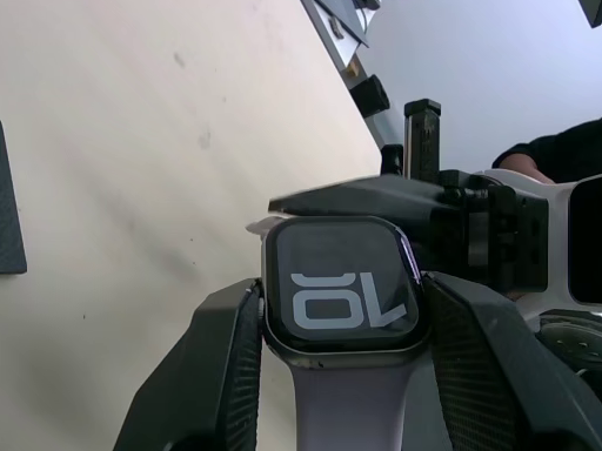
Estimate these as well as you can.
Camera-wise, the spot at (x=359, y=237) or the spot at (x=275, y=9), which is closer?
the spot at (x=359, y=237)
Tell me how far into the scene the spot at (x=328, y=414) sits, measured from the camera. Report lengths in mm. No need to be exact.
89 mm
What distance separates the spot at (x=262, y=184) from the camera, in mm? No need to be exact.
326 mm
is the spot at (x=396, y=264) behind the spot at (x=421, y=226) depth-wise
no
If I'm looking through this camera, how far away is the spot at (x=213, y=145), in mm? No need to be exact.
290 mm
